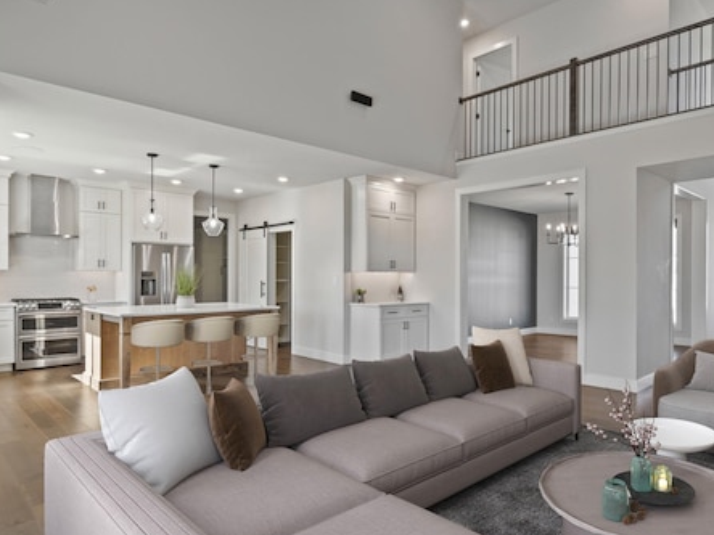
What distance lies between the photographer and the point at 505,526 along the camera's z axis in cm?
255

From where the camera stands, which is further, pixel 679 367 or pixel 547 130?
pixel 547 130

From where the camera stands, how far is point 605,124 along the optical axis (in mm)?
6687

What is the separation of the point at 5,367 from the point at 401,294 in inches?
215

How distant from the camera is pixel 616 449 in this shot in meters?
3.58

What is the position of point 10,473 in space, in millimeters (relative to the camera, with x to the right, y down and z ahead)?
(-2283, 1366, 3447)

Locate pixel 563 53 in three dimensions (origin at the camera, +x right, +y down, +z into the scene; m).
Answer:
(2.96, -3.04, 7.21)

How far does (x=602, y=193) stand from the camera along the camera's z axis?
18.9ft

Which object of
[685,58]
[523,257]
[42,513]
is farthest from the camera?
[523,257]

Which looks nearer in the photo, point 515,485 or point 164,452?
point 164,452

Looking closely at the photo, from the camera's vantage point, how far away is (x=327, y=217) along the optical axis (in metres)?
7.77

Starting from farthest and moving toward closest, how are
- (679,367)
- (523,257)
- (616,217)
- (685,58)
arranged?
1. (523,257)
2. (685,58)
3. (616,217)
4. (679,367)

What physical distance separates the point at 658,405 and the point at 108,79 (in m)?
4.95

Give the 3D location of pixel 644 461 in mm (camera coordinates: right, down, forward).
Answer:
(1296, 878, 2194)

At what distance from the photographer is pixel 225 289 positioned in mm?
9958

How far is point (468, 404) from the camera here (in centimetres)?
338

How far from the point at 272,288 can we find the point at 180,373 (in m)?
6.57

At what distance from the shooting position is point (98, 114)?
4656 mm

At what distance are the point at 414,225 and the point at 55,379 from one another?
519cm

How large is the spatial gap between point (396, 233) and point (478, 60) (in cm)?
348

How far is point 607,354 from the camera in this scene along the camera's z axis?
5.68 metres

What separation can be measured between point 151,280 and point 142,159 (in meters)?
2.34

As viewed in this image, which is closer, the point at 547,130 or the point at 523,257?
the point at 547,130
